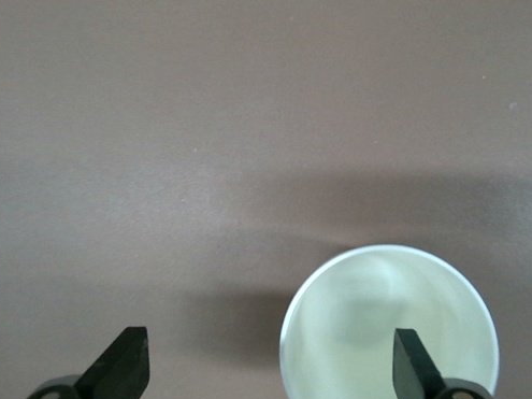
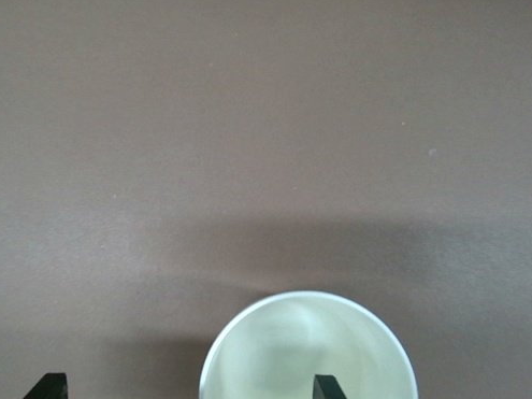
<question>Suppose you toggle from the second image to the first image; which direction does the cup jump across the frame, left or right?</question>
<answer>right</answer>
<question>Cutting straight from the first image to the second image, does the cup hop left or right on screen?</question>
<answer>left</answer>
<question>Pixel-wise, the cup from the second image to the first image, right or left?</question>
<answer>right</answer>
